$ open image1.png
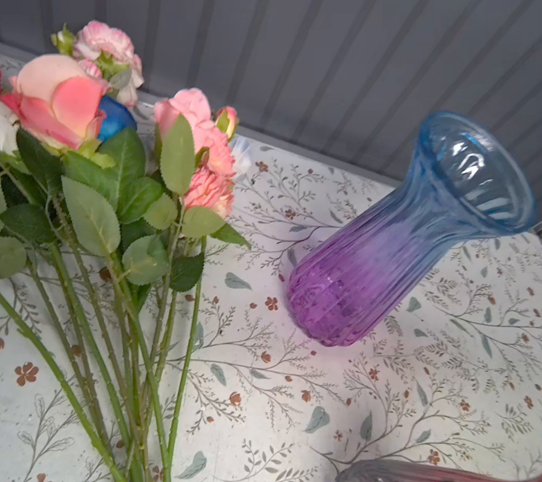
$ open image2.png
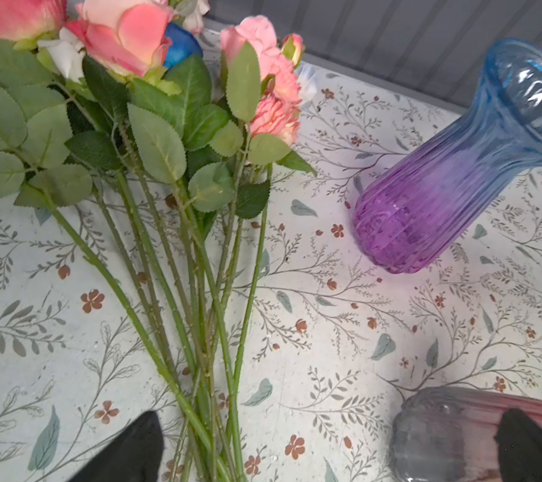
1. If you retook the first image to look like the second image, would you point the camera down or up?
down
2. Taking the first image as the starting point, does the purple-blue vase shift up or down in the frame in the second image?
up
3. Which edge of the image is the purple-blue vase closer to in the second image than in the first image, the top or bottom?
top
